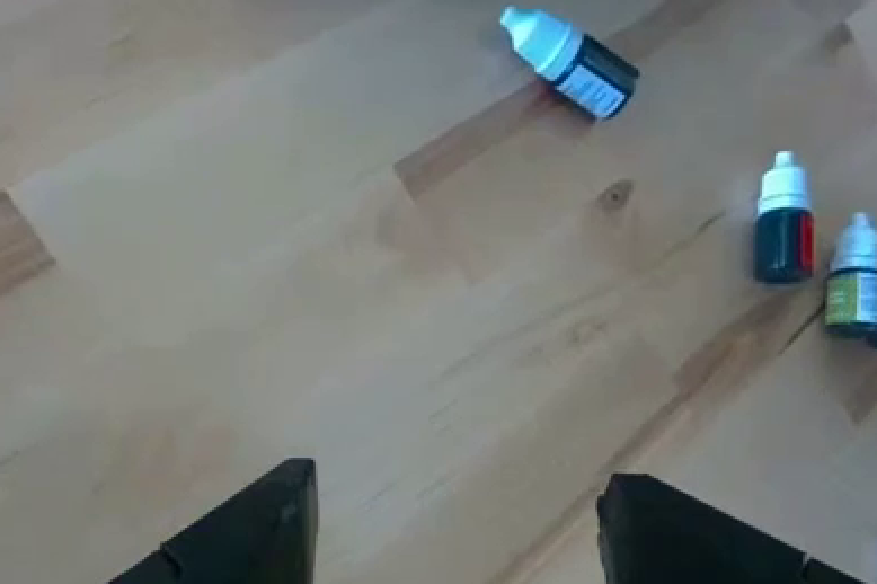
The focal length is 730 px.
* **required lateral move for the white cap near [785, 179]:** right
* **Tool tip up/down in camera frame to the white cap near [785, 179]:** up
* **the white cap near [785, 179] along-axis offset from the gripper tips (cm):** 17.5
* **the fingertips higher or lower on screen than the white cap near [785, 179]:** lower
